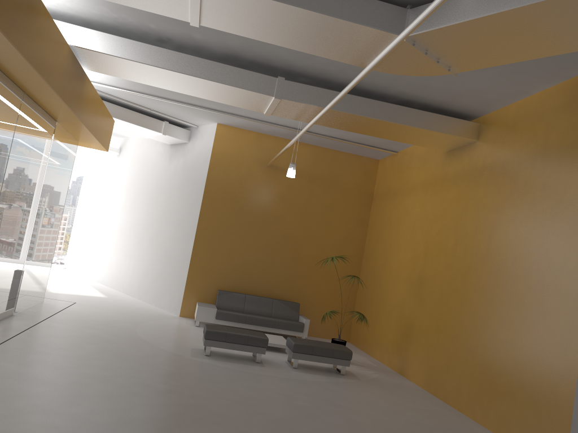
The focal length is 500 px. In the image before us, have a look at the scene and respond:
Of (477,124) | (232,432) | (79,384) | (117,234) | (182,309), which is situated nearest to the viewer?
(232,432)

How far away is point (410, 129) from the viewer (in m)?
7.96

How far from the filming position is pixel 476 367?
272 inches

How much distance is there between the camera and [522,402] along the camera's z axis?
19.4 feet

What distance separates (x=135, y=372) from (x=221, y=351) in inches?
90.6

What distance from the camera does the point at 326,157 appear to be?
12.1 metres

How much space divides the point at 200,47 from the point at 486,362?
19.5 ft

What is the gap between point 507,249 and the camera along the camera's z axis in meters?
6.75

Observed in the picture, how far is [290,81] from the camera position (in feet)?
24.5

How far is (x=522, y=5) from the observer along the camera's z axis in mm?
4166

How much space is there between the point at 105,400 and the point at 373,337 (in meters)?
6.71

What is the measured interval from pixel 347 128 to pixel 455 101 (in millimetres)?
1793

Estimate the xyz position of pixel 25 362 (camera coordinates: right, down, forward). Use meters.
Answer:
(-3.01, 1.67, 5.72)

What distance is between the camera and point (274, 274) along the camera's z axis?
1169 centimetres

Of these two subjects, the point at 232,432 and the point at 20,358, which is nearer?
the point at 232,432

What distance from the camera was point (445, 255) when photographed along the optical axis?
834 centimetres

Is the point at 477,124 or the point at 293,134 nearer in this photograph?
the point at 477,124

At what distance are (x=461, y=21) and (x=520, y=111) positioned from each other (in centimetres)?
300

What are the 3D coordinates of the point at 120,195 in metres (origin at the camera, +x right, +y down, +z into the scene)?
(-5.04, -0.63, 14.97)

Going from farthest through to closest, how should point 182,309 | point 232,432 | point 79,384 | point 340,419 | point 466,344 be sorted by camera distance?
point 182,309, point 466,344, point 340,419, point 79,384, point 232,432

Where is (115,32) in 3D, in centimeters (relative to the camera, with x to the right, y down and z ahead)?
(-254, -269, 734)

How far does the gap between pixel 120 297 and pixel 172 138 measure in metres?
4.22

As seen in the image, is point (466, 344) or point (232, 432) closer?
point (232, 432)
